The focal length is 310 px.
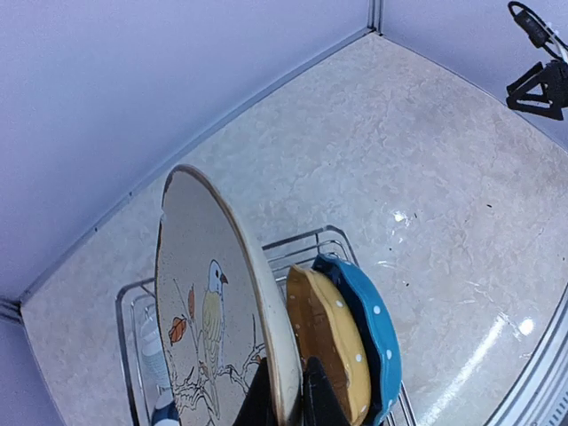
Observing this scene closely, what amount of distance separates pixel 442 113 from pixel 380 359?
21.47 inches

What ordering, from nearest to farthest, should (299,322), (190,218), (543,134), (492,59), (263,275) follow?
(263,275), (190,218), (299,322), (543,134), (492,59)

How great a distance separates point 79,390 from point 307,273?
0.468 m

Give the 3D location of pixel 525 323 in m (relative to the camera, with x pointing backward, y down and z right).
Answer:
(-0.367, 0.171, 0.375)

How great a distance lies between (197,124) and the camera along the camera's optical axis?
2.030 feet

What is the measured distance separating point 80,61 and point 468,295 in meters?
0.681

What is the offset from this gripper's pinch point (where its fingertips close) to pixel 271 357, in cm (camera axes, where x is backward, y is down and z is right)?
(1.8, -1.3, -0.5)

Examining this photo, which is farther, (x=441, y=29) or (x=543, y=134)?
(x=441, y=29)

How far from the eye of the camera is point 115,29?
369 mm

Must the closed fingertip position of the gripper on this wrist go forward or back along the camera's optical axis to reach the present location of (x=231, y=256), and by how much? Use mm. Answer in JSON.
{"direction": "forward", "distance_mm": 33}

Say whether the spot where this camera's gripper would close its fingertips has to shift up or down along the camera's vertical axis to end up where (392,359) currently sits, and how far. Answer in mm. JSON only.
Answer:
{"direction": "down", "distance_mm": 66}

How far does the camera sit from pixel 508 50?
0.523 m

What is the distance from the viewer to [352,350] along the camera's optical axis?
230 mm

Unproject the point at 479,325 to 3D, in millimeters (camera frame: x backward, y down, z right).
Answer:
(-383, 165, 288)

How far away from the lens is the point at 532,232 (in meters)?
0.432

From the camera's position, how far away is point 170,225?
0.632ft

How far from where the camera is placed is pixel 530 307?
1.238ft

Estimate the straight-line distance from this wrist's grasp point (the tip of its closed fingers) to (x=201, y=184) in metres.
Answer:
0.085

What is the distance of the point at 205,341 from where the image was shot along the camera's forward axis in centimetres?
16.4

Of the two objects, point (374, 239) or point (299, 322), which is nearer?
point (299, 322)

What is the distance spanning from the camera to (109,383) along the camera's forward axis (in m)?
0.405

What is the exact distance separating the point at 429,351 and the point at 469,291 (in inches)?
4.37

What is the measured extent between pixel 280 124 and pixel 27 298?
0.655 meters

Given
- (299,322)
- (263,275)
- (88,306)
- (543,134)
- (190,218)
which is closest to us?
(263,275)

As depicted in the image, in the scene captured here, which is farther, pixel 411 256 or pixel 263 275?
pixel 411 256

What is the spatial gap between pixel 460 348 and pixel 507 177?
1.093 feet

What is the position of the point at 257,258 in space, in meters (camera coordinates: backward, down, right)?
(-0.093, 0.013, -0.008)
